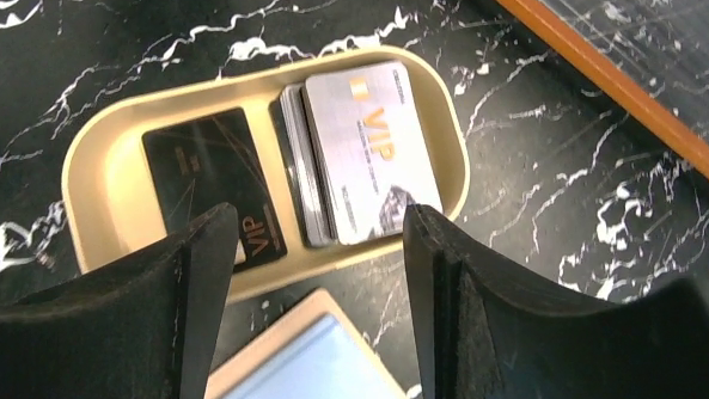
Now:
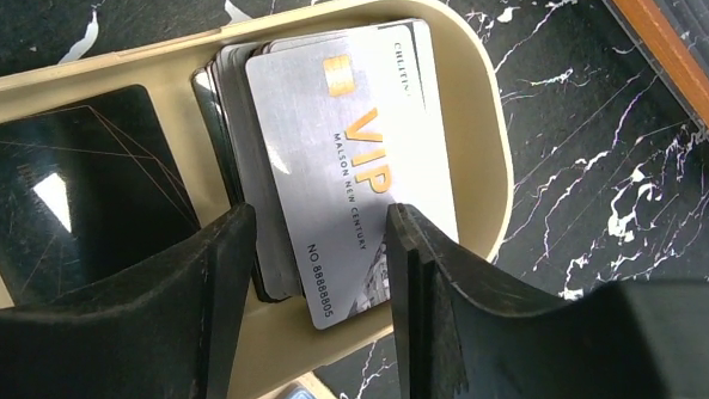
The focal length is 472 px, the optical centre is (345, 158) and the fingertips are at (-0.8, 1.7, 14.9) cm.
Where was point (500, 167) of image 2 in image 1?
[459, 156]
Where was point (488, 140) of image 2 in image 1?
[450, 138]
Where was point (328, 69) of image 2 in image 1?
[352, 85]
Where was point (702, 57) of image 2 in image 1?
[672, 102]
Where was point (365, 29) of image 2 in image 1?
[368, 68]
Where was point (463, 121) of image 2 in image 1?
[436, 128]
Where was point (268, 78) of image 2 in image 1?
[317, 88]
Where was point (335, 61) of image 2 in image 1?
[356, 80]
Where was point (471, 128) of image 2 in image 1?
[441, 132]
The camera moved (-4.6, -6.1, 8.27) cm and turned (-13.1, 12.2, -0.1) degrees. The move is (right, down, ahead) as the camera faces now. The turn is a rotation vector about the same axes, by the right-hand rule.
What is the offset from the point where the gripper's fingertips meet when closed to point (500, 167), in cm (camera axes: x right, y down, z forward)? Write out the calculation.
Same point in image 1: (459, 156)
Lens distortion: small
Without the rotation = (459, 156) rotated by (13.1, -12.2, 0.1) degrees = (358, 47)
Parallax in x = 358 - 500 = -142 px
Pixels from centre = 358 - 345 = 13 px
Depth = (focal length × move right - pixels from centre × move ahead) / parallax = (472 × (-4.6) - 13 × 8.27) / (-142) = (-2171.2 - 107.51) / (-142) = -2278.71 / (-142) = 16.0 cm
Right of the camera = (x - centre x) × depth / focal length = (500 - 345) × 16.0 / 472 = 5.3 cm
Down from the camera = (y - centre y) × depth / focal length = (167 - 158) × 16.0 / 472 = 0.3 cm
From the fingertips = (right, down, depth) - fingertips = (5.3, 0.3, 16.0) - (-0.8, 1.7, 14.9) = (6.1, -1.4, 1.1) cm
Is that point where the fingertips would close? no
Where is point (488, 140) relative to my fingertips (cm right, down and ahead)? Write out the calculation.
Same point in image 1: (450, 138)
Lens distortion: small
Without the rotation = (450, 138) rotated by (13.1, -12.2, 0.1) degrees = (349, 28)
Parallax in x = 349 - 488 = -139 px
Pixels from centre = 349 - 345 = 4 px
Depth = (focal length × move right - pixels from centre × move ahead) / parallax = (472 × (-4.6) - 4 × 8.27) / (-139) = (-2171.2 - 33.08) / (-139) = -2204.28 / (-139) = 15.9 cm
Right of the camera = (x - centre x) × depth / focal length = (488 - 345) × 15.9 / 472 = 4.8 cm
Down from the camera = (y - centre y) × depth / focal length = (140 - 158) × 15.9 / 472 = -0.6 cm
From the fingertips = (right, down, depth) - fingertips = (4.8, -0.6, 15.9) - (-0.8, 1.7, 14.9) = (5.6, -2.3, 1.0) cm
Is that point where the fingertips would close? no
